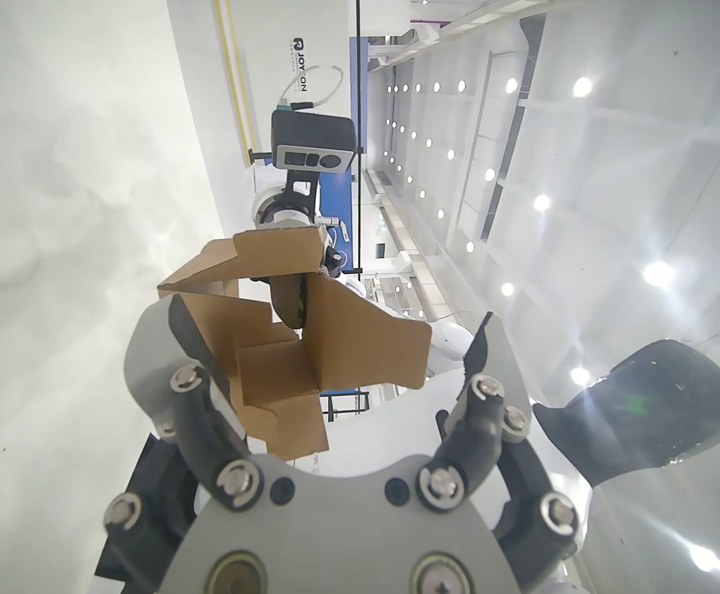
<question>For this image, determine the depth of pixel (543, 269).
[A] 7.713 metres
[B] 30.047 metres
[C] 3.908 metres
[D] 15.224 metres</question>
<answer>C</answer>
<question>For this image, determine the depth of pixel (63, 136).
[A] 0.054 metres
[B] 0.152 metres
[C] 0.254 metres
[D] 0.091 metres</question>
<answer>C</answer>
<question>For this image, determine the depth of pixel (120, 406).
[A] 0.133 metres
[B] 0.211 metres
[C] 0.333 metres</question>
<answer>C</answer>
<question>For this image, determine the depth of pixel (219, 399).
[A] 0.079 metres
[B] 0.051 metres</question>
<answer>A</answer>
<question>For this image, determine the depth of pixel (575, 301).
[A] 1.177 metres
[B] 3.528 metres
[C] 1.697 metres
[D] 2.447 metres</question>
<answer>B</answer>
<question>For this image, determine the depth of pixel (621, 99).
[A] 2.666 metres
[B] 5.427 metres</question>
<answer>A</answer>
